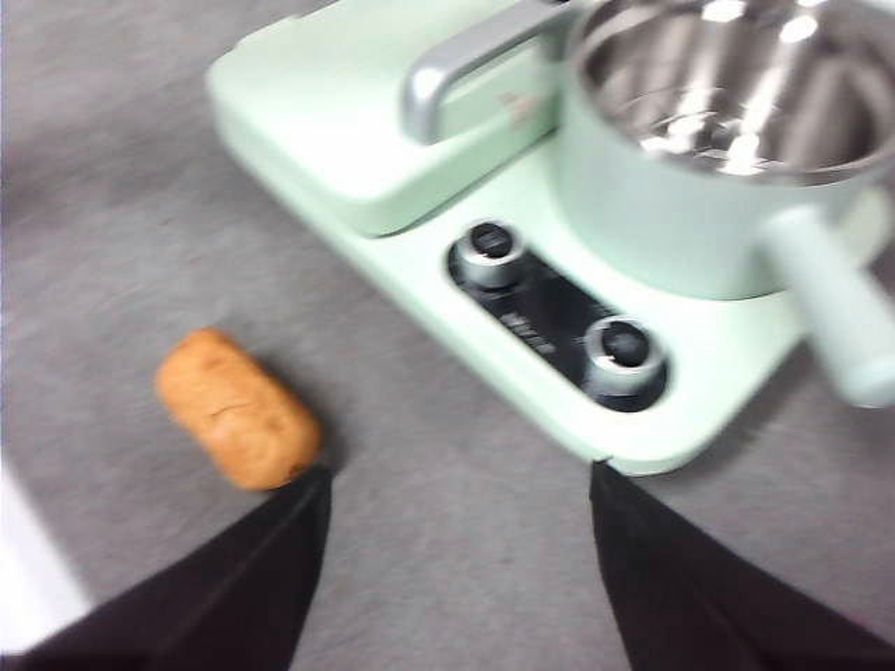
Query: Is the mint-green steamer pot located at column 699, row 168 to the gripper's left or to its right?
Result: right
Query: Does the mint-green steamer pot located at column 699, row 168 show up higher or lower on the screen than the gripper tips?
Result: higher
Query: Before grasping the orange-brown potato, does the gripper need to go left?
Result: yep
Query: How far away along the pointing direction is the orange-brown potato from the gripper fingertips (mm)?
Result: 160 millimeters
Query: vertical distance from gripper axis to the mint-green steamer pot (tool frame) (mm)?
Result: 41 millimeters up
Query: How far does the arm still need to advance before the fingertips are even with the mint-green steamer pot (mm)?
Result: 167 millimeters
